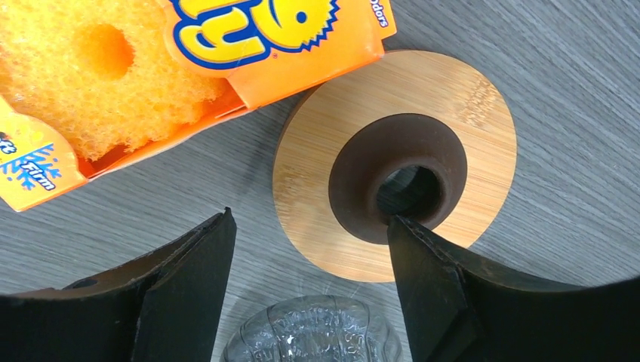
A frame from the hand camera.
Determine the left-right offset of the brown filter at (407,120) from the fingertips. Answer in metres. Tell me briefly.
Roughly 0.042 m to the right.
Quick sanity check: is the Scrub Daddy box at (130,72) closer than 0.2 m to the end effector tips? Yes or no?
yes
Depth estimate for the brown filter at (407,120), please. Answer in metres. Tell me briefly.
Depth: 0.143 m.
